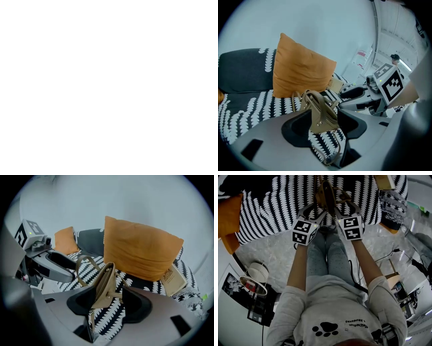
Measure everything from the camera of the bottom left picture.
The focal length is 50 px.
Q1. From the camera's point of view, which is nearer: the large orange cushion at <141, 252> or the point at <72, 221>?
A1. The large orange cushion at <141, 252>.

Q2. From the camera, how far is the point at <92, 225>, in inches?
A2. 22.5 in.

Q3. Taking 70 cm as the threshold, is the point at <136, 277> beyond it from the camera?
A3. No.

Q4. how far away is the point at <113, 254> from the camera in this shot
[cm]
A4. 35.7 cm.

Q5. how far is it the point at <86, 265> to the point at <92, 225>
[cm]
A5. 53.1 cm.

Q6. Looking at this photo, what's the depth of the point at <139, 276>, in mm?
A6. 356 mm.

